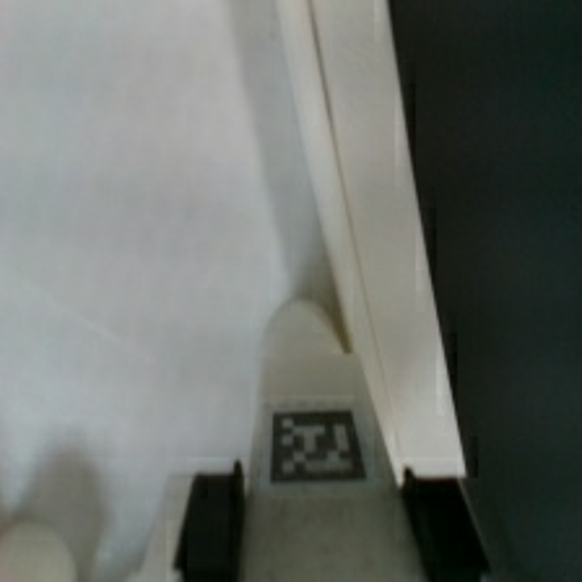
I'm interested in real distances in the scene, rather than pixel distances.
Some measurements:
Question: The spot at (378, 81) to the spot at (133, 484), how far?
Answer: 0.123 m

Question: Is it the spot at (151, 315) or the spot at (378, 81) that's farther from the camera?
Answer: The spot at (151, 315)

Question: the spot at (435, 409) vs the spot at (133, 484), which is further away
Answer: The spot at (133, 484)

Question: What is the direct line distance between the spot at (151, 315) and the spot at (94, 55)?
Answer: 0.054 m

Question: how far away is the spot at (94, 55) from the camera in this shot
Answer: 0.140 m

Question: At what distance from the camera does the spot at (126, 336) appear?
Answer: 0.153 m

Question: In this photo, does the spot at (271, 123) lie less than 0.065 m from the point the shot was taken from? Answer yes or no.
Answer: No

